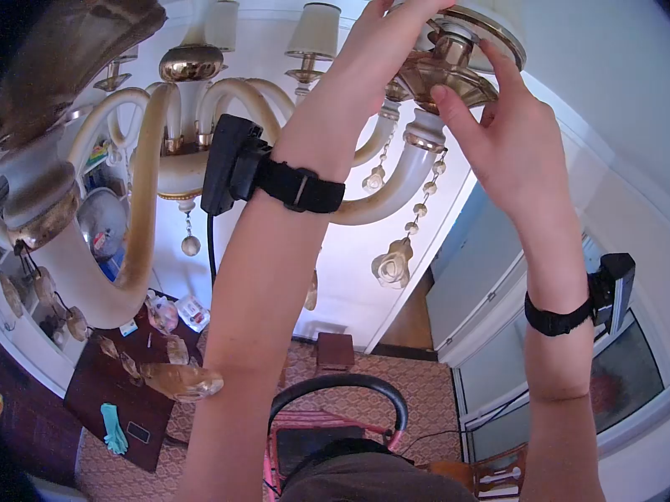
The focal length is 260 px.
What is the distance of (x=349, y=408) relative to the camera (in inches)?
87.54

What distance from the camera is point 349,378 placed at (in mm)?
608

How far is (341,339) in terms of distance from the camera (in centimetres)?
215.0

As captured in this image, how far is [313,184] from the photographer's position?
16.3 cm

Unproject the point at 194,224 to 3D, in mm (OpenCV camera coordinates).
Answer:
(-265, -51, 434)

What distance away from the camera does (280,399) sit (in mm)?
550

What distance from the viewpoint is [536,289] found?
0.15 m

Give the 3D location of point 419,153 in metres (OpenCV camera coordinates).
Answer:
(0.073, -0.087, 0.208)

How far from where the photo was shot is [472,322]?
2.56m

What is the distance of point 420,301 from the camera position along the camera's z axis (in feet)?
11.59

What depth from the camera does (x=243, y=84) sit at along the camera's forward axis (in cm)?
24.7
